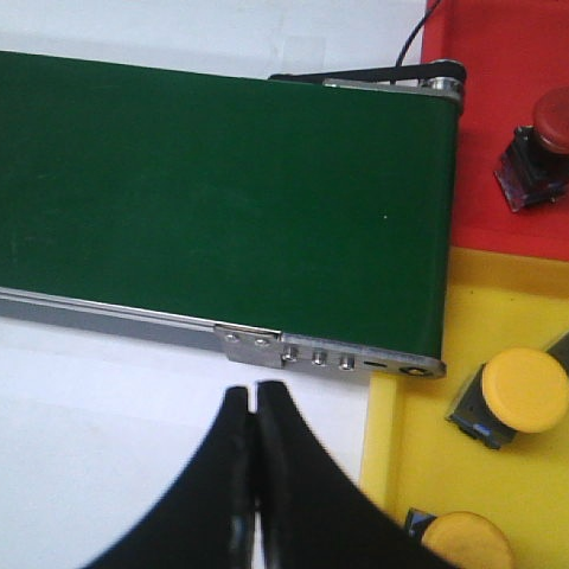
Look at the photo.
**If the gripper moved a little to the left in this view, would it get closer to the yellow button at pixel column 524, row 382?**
no

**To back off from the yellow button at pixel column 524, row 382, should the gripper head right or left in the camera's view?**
left

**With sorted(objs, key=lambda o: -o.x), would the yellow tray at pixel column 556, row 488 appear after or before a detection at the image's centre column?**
before

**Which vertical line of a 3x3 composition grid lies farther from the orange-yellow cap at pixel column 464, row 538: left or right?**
left

